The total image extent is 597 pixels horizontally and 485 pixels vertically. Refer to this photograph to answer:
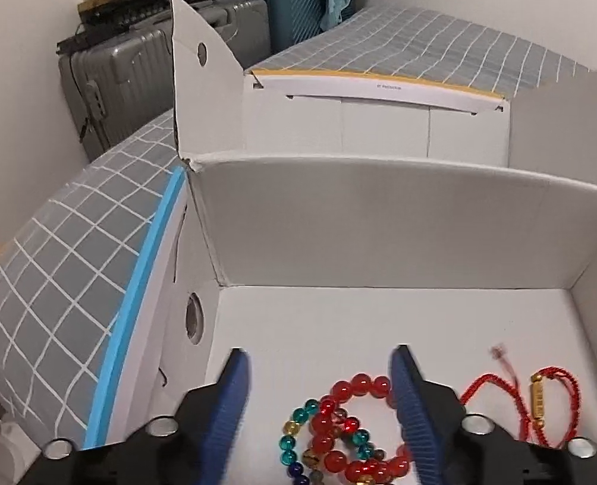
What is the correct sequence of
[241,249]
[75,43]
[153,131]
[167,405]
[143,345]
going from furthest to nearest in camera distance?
[75,43] → [153,131] → [241,249] → [167,405] → [143,345]

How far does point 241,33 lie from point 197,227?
0.67 m

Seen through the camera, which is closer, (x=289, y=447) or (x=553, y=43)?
(x=289, y=447)

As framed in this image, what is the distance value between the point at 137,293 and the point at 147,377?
0.04 meters

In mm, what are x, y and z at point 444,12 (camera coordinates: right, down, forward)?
(455, -759, 946)

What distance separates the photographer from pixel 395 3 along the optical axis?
1.02 m

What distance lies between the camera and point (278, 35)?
0.82 metres

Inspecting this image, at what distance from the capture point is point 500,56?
2.519 ft

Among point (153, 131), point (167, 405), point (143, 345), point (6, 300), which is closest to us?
point (143, 345)

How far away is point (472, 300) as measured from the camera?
275 mm

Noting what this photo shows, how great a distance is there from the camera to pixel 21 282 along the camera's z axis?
294 millimetres

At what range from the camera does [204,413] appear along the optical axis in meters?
0.08

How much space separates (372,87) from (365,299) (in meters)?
0.27

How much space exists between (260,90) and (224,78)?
0.357 feet

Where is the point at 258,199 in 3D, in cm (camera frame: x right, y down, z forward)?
(-2.5, -2.7, 22.7)

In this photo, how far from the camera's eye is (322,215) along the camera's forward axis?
23.5cm

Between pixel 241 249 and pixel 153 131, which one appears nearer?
pixel 241 249

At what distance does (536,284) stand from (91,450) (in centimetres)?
33.7

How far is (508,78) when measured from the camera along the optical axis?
71.0cm

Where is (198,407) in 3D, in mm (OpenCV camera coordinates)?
(-26, 42, 85)

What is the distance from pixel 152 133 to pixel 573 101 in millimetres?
514

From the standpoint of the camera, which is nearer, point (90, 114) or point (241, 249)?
point (241, 249)

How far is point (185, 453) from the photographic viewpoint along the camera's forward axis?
70 millimetres
